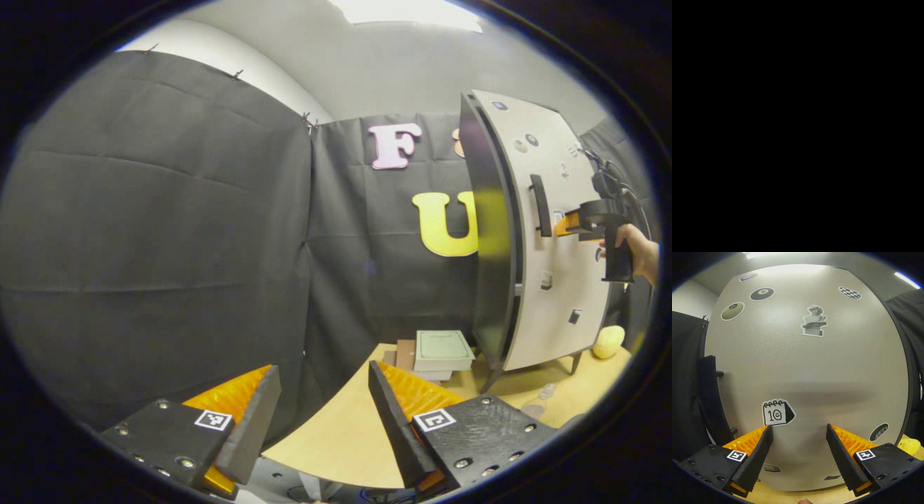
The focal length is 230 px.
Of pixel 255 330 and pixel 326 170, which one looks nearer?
pixel 255 330

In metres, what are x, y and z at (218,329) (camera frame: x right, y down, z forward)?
(-0.377, 0.286, 0.613)

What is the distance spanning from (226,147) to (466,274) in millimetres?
1144

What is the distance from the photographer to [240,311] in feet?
2.31

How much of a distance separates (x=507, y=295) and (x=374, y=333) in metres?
0.71

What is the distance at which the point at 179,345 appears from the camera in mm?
479

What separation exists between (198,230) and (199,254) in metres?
0.08

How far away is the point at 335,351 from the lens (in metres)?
1.05

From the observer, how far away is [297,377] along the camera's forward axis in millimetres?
919

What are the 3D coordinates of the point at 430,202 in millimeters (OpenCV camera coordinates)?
(447, -258, 961)

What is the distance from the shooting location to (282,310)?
0.90 metres

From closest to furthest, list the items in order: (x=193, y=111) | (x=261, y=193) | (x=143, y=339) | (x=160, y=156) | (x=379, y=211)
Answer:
(x=143, y=339) → (x=160, y=156) → (x=193, y=111) → (x=261, y=193) → (x=379, y=211)

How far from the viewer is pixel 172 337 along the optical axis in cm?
46.6

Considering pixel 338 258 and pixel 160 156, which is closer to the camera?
pixel 160 156

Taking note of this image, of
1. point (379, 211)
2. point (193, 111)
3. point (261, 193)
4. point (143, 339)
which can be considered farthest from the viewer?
point (379, 211)

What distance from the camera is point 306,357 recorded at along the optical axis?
104.6cm

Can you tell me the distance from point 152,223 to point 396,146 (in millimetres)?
1166

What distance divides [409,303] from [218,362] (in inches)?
32.45

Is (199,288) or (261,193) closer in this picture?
(199,288)

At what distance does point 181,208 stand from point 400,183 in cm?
94.3

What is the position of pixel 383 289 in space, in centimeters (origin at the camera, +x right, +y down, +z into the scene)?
(22.2, 19.5, 99.8)

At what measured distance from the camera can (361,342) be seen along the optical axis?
1.02 metres

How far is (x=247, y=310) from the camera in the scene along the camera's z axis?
0.74 metres
